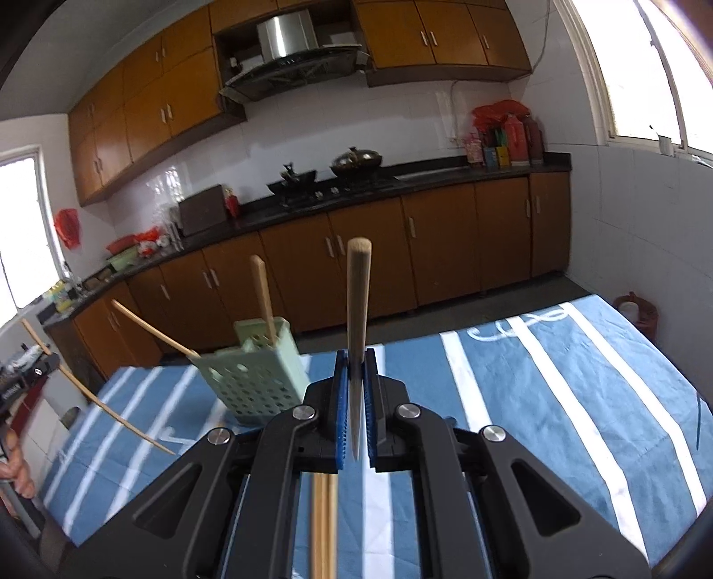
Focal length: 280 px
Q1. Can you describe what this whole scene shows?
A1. A gripper holds a wooden stick upright above a table covered with a blue and white cloth, where a pale green perforated basket holds more sticks. Behind the table is a kitchen with brown cabinets, a dark countertop, pans on a stove and a range hood. Bright windows are visible on the left and right.

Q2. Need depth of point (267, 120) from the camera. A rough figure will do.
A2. 5 ft.

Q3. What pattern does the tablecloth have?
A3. White stripes on blue

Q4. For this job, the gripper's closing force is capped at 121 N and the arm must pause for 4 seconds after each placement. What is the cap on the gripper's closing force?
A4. The gripper's closing force is capped at 121 N.

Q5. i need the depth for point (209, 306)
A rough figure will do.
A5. 5 ft.

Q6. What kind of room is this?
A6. A kitchen

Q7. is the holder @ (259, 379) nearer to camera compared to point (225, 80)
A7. Yes.

